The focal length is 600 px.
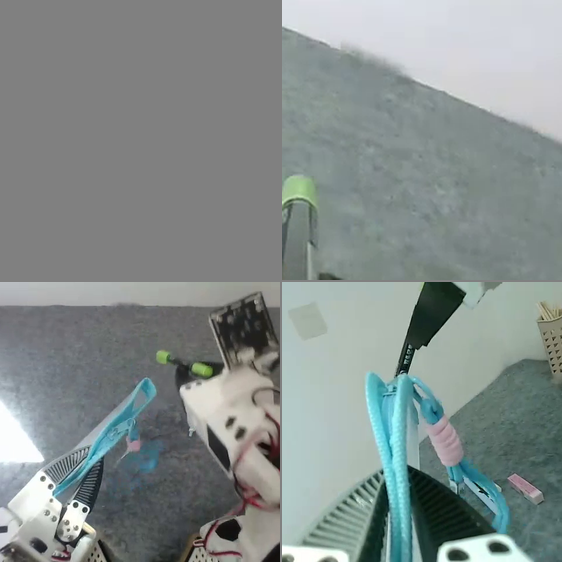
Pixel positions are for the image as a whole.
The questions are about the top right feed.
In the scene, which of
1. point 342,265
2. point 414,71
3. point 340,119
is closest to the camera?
point 342,265

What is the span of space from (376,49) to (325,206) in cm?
18.6

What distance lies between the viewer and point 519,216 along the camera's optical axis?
0.483m

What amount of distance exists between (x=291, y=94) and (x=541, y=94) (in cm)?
21.8

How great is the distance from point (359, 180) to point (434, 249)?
0.081 m

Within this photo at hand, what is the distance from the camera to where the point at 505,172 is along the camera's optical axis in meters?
0.508

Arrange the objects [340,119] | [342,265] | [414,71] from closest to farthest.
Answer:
[342,265]
[340,119]
[414,71]

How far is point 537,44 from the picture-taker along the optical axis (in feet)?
1.717

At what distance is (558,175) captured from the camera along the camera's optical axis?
519 mm

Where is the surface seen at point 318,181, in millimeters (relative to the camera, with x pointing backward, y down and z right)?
(-463, 33, -80)

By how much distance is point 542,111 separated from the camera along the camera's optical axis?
563mm

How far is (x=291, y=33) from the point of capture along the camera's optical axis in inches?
22.41

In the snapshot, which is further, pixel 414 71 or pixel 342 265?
pixel 414 71

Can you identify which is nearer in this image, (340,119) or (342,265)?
(342,265)

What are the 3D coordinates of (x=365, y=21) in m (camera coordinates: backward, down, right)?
(-0.560, -0.109, -0.052)

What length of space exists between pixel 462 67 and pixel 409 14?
0.069 meters

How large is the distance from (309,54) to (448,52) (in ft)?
0.416

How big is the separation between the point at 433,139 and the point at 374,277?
0.143 meters

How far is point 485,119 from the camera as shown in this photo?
54.2 centimetres

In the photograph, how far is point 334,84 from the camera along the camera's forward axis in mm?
537

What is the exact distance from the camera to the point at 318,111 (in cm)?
51.2

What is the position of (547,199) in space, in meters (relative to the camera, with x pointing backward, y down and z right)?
(-0.500, 0.048, 0.099)
